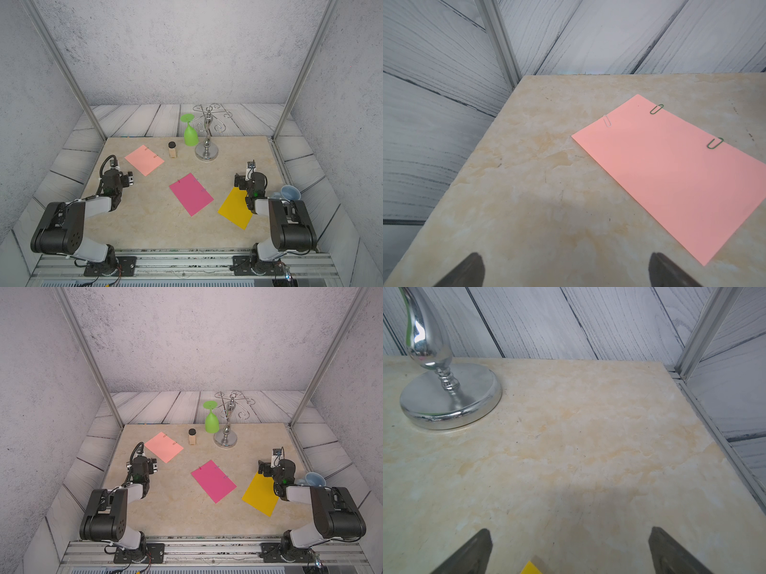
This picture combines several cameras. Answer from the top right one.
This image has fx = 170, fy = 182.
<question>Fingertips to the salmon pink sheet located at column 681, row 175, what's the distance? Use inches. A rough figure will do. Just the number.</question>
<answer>7</answer>
